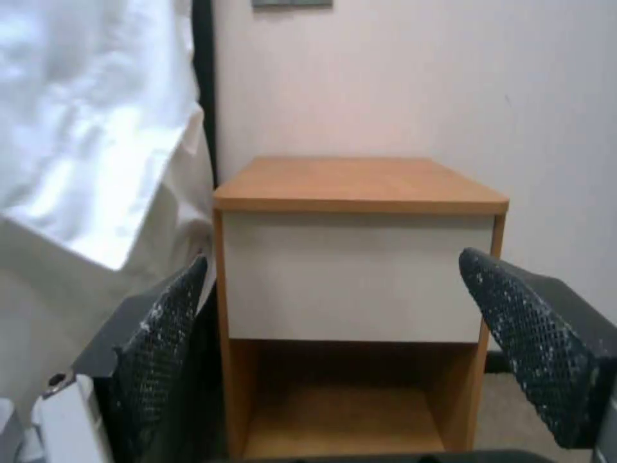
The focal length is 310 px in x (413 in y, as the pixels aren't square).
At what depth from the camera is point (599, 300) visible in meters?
0.831

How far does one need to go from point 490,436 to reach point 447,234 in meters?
0.472

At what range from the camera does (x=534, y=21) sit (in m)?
0.670

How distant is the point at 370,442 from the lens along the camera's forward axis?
60.1 cm

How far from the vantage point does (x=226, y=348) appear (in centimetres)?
47.6

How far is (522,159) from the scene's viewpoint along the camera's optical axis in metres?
0.742

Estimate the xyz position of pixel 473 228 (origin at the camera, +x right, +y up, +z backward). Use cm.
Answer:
(22.4, 0.7, -42.1)

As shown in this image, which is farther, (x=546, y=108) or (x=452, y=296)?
(x=546, y=108)

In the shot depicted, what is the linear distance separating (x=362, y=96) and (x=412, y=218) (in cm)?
36.0

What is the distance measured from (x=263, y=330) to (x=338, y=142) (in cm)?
40.1

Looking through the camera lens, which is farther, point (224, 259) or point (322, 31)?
point (322, 31)

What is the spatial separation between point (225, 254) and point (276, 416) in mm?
336

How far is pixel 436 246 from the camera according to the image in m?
0.427

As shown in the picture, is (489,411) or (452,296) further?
(489,411)

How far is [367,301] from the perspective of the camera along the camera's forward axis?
1.472ft

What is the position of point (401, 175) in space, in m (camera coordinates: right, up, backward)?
(0.160, 0.077, -0.538)

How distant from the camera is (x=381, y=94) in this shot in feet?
2.313

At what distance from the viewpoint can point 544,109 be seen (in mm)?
714

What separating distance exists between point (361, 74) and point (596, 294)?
76.8 cm

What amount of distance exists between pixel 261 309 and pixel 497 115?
0.638 meters

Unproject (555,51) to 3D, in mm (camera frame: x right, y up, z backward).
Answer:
(547, 305, -684)
